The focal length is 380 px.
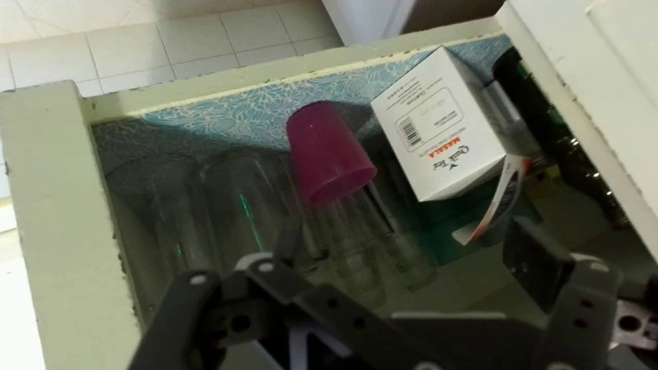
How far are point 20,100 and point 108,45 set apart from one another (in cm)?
45.0

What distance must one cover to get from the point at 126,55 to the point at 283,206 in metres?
0.422

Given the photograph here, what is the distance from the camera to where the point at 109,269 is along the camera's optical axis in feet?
0.712

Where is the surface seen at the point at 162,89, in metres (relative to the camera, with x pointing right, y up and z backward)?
(-0.129, 0.075, -0.288)

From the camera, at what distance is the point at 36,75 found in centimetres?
58.0

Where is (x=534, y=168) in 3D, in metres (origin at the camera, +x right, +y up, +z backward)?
(0.271, 0.024, -0.503)

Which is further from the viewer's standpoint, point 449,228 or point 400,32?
point 449,228

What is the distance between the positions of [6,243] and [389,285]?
1.812ft

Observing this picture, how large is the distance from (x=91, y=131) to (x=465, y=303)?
0.568 meters

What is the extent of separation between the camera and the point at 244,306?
0.370ft

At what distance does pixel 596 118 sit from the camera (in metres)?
0.329

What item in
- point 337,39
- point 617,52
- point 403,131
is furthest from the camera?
point 337,39

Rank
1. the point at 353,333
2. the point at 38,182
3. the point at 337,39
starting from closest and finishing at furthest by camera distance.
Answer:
the point at 353,333 → the point at 38,182 → the point at 337,39

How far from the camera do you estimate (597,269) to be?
0.113 meters

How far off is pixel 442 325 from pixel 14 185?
0.250 m

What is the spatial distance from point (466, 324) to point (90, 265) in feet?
0.691

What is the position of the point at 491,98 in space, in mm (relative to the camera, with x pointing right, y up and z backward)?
(207, 114, -489)

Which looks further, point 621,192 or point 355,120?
point 355,120

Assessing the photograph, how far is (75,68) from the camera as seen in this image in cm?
59.3

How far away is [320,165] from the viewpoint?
13.63 inches

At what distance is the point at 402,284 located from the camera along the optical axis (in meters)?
0.573

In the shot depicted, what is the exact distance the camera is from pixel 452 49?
1.280 ft

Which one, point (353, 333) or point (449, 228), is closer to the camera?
point (353, 333)
